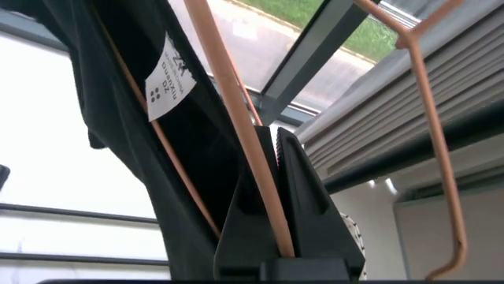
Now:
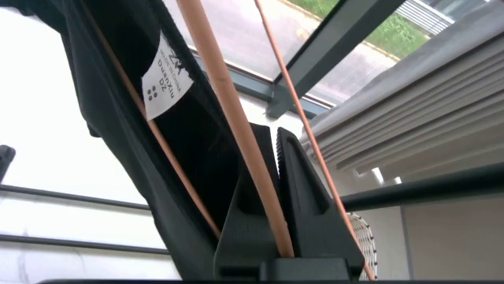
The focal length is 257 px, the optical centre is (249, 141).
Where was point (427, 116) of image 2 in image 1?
[406, 115]
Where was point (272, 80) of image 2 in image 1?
[259, 91]
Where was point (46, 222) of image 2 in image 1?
[41, 239]
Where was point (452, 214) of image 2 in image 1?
[443, 211]
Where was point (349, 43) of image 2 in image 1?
[327, 50]
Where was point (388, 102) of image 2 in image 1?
[369, 104]
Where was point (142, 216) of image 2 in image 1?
[137, 228]
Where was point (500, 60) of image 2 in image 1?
[463, 58]
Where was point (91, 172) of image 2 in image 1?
[86, 187]
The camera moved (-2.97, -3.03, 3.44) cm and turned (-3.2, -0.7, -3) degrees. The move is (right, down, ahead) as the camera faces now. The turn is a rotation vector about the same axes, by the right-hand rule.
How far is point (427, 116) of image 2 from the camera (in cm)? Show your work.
Same point in image 1: (406, 115)
Lens distortion: small
Corrected for the turn = (406, 115) rotated by (3.2, 0.7, 3) degrees = (413, 109)
Parallax in x = 413 - 427 = -14 px
Pixels from centre = 413 - 249 = 164 px
Depth = (focal length · move right - pixels from centre · move ahead) / parallax = (257 · (-2.97) - 164 · 3.44) / (-14) = (-763.29 - 564.16) / (-14) = -1327.45 / (-14) = 94.8 cm
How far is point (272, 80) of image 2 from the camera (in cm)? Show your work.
Same point in image 1: (259, 91)
Lens distortion: small
Corrected for the turn = (259, 91) rotated by (3.2, 0.7, 3) degrees = (265, 77)
Parallax in x = 265 - 272 = -7 px, too small to triangulate
Depth ≈ 141.3 cm
